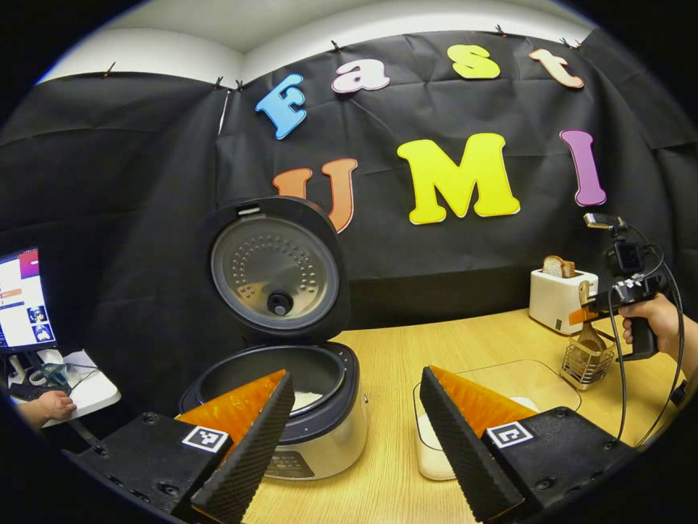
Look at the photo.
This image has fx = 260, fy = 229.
- measured depth of the spot at pixel column 177, row 218: 803 millimetres
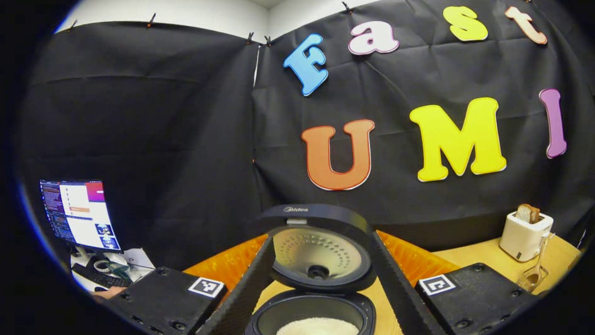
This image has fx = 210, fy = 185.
- measured depth of the spot at pixel column 318, row 168: 789 millimetres
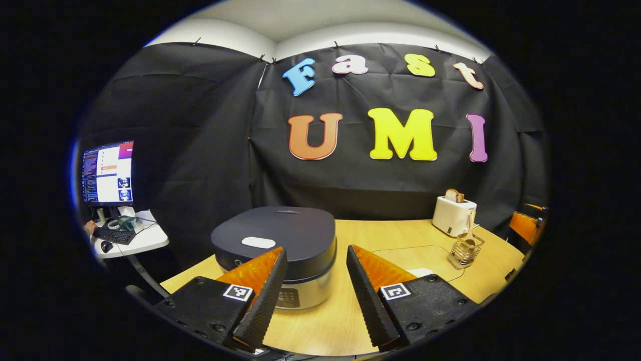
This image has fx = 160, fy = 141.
- measured depth of the spot at pixel column 436, row 166: 603 millimetres
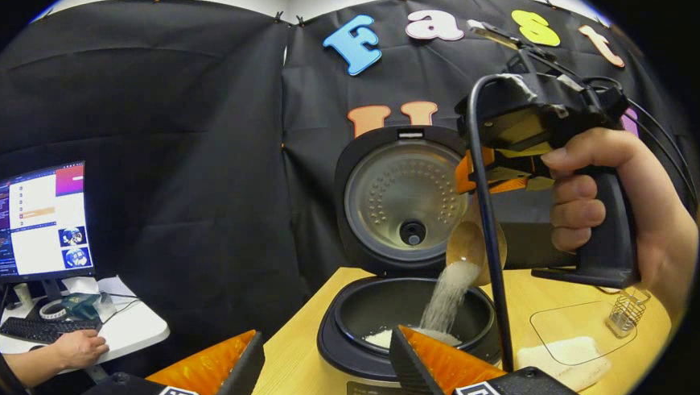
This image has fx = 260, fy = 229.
- measured depth of the spot at pixel column 214, row 54: 721 millimetres
